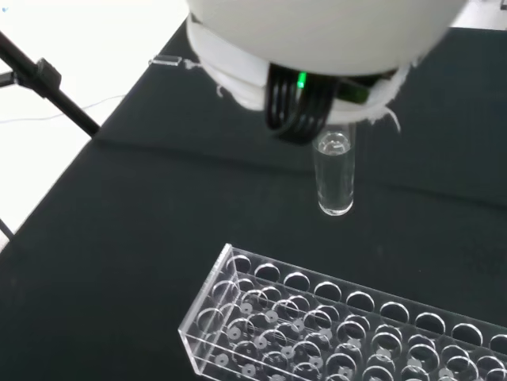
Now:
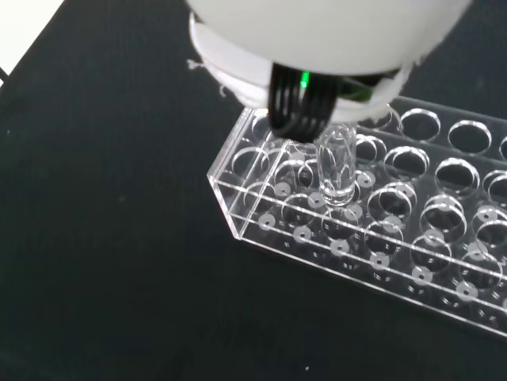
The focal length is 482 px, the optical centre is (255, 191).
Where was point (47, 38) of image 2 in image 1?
[52, 201]
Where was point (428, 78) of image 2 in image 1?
[343, 248]
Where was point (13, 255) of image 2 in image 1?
out of view
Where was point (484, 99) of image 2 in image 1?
[382, 267]
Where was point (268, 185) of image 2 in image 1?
[222, 332]
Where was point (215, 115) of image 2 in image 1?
[184, 270]
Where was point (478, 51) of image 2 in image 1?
[379, 229]
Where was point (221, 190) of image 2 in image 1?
[187, 340]
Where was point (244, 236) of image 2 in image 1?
[203, 372]
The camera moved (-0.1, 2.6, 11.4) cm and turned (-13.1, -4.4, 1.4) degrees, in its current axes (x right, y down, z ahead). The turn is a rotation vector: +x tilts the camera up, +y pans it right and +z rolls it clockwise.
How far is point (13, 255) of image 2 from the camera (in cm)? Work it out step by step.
In image 1: out of view, so can't triangulate
Depth ≈ 32.2 cm
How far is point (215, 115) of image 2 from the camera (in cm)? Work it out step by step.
In image 1: (184, 270)
Lens distortion: small
Without the rotation = (184, 270) rotated by (13.1, 4.4, -1.4) degrees = (223, 160)
Parallax in y = 160 - 115 = 45 px
Pixels from centre = 160 - 191 = -31 px
Depth = (focal length * move down - pixels from centre * move ahead) / parallax = (482 * 2.6 - (-31) * 11.4) / 45 = (1253.2 - (-353.4)) / 45 = 1606.6 / 45 = 35.7 cm
